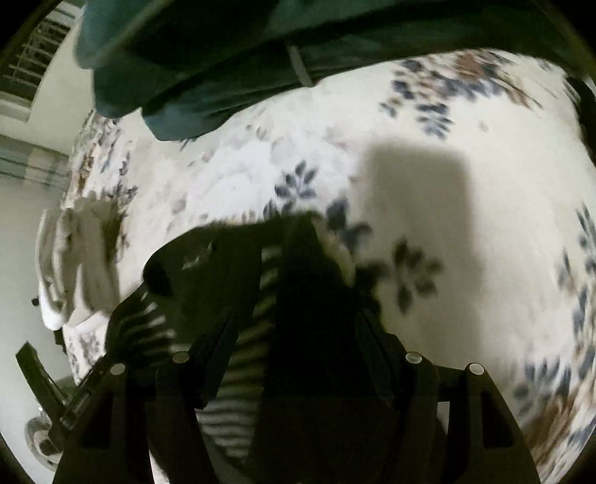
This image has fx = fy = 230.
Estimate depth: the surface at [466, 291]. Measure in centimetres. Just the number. 14.4
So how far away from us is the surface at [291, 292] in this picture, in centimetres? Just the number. 18.1
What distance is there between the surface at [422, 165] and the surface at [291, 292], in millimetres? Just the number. 152
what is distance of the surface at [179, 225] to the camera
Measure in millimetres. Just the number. 254
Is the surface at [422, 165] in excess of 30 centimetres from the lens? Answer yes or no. no
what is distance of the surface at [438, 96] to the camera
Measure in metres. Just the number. 0.156
